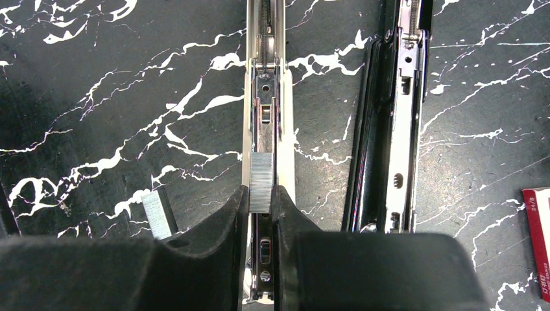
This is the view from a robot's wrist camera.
**Question:** Checking: how far is the spot at pixel (400, 45) from my camera right now? In millimeters, please.
**Answer:** 162 mm

**Question:** The spot at pixel (400, 45) from the spot at pixel (348, 74), distance? In millimeters, please.
**Answer:** 38 mm

**Question:** Depth of the spot at pixel (182, 216) from the viewer? In millimeters, please.
**Answer:** 191 mm

